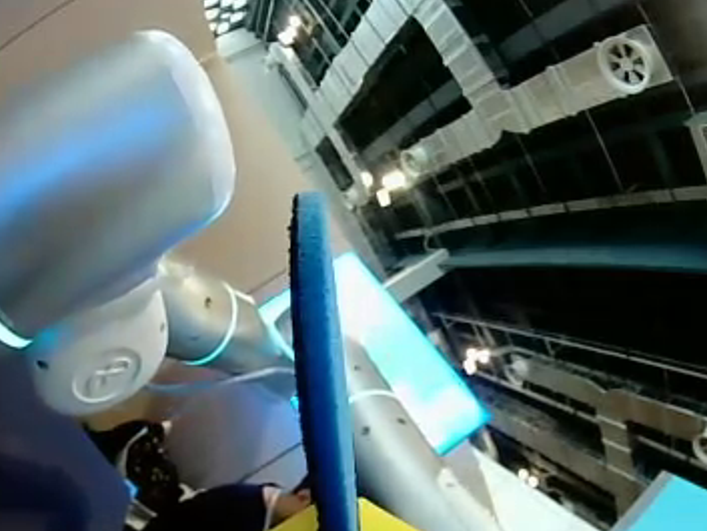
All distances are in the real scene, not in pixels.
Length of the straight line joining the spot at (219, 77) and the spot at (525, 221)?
About 5.94 meters, straight-line.
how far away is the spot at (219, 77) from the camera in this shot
2.33 meters, roughly.
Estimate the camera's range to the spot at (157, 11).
About 1.90 meters.
